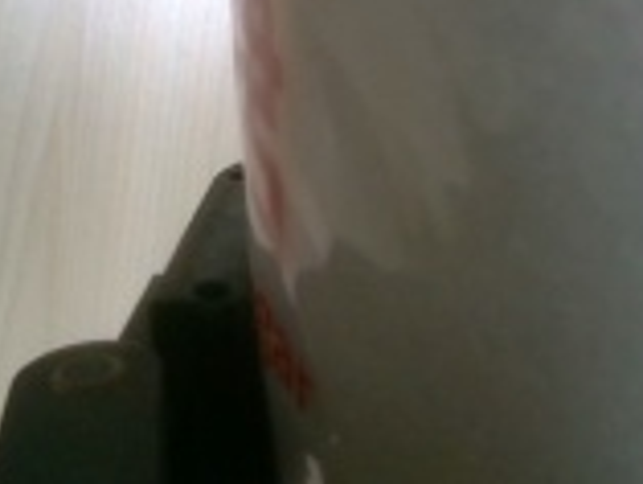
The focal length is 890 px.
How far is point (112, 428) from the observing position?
0.217 ft

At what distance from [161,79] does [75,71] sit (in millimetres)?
47

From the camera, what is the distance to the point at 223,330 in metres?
0.078

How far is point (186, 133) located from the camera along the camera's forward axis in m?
0.315

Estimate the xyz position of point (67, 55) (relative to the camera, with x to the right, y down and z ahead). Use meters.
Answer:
(-0.068, -0.050, 0.242)

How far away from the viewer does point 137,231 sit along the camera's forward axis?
0.299 metres

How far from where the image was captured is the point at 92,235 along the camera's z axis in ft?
0.901

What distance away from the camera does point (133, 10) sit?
10.42 inches

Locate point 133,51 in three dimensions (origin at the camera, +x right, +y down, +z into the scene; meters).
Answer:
(-0.056, -0.058, 0.270)

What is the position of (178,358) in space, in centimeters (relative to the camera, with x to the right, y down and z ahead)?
(-1.2, 1.0, 7.7)

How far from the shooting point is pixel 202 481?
76mm

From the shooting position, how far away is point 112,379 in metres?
0.072

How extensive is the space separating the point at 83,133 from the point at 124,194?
0.108 ft

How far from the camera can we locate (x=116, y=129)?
10.74 inches
